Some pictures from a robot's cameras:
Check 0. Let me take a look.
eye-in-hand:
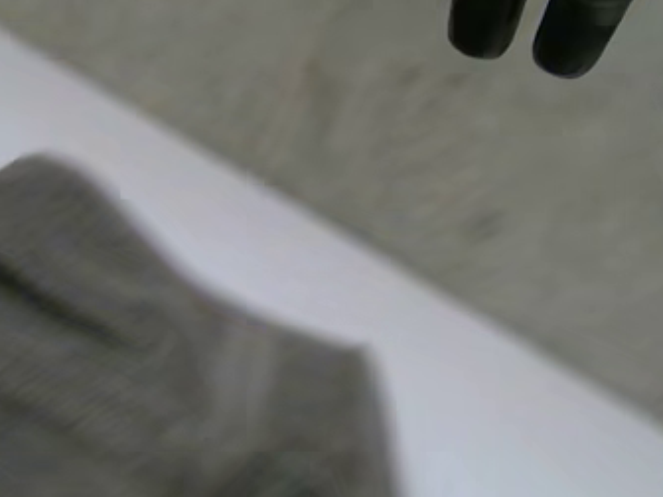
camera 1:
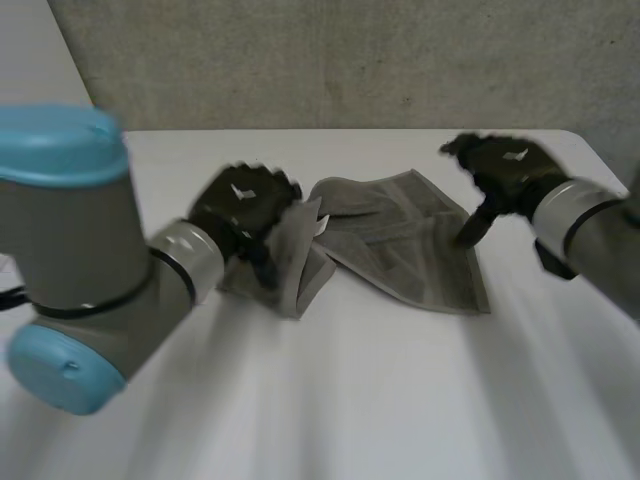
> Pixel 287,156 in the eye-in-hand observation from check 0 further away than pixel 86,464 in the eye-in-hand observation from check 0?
yes
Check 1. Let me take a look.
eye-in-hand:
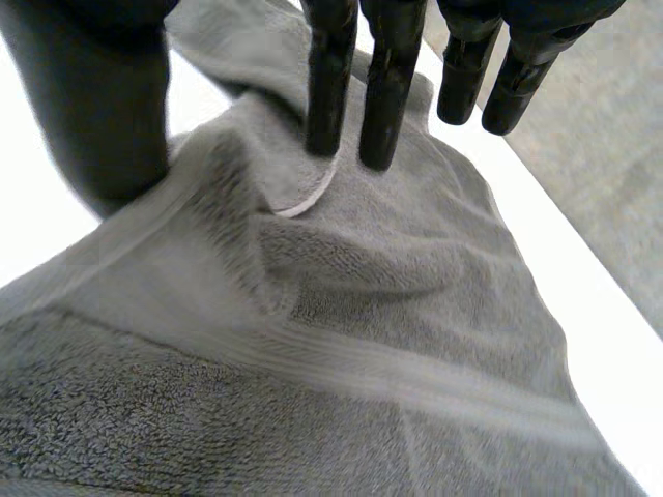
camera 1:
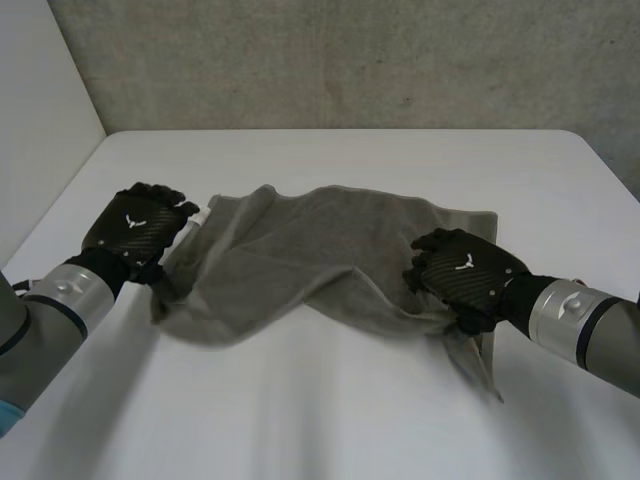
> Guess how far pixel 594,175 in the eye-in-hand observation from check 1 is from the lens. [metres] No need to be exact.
0.62
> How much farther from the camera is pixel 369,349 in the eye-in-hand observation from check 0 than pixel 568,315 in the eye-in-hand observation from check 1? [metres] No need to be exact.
0.11
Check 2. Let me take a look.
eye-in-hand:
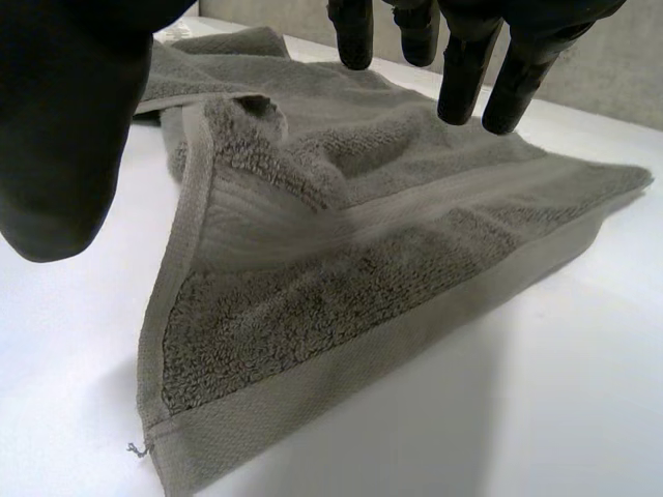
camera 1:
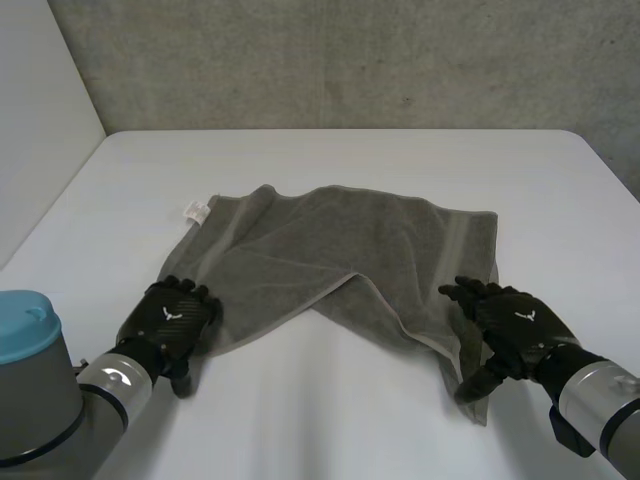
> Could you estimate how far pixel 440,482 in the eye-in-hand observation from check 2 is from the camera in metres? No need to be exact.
0.12
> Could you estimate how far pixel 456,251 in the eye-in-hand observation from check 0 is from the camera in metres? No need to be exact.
0.68
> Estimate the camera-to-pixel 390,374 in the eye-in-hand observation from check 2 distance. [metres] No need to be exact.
0.15
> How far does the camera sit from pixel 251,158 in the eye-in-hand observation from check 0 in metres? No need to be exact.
0.73
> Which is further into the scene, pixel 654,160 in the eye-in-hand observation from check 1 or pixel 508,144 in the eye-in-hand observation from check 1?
pixel 508,144 in the eye-in-hand observation from check 1
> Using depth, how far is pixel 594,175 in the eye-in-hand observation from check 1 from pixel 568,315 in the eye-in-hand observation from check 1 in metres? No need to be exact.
0.31
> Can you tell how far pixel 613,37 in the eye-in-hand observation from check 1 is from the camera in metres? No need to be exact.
0.61
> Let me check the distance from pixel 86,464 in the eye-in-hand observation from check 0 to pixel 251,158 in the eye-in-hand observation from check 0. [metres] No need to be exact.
0.47
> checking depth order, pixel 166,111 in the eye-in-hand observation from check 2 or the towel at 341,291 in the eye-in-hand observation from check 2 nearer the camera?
towel at 341,291 in the eye-in-hand observation from check 2
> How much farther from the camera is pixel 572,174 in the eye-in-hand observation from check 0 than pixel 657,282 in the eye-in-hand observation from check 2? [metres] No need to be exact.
0.40
